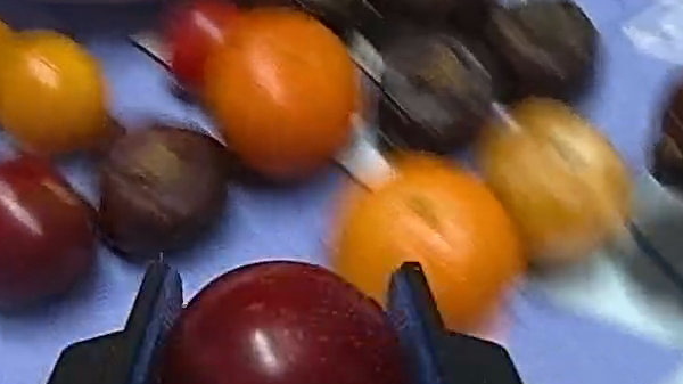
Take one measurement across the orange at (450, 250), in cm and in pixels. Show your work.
Physical span ≈ 4.5 cm
Endpoints: (344, 197), (514, 282)
Span in pixels = √((514 − 344)² + (282 − 197)²) = 190 px
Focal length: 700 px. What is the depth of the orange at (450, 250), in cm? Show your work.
Depth = focal length × physical span / span in pixels = 700 × 4.5 / 190 = 16.6 cm
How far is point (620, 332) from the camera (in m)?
0.164
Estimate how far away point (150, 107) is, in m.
0.225
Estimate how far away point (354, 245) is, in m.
0.155
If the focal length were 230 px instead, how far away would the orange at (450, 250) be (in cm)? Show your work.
Depth = focal length × physical span / span in pixels = 230 × 4.5 / 190 = 5.4 cm
